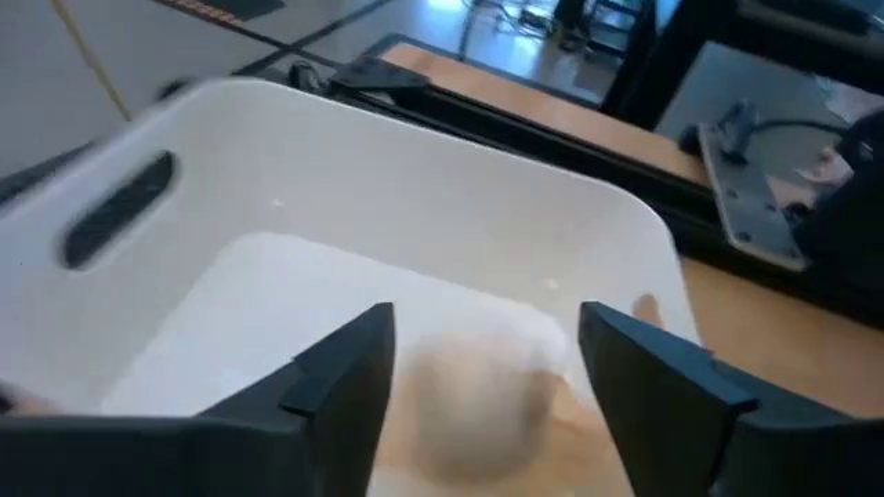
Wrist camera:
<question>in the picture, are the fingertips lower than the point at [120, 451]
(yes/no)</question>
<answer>No.</answer>
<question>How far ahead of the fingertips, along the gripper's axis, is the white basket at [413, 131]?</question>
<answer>104 millimetres or so.</answer>
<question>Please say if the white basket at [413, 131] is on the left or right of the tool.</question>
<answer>Going by the photo, left.</answer>
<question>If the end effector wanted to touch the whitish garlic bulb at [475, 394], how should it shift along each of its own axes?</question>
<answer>Go 2 millimetres to the right, 64 millimetres down and 60 millimetres forward.</answer>
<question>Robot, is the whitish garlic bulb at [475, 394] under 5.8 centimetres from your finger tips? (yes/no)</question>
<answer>No</answer>
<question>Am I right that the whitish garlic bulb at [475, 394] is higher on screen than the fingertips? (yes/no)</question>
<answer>No.</answer>
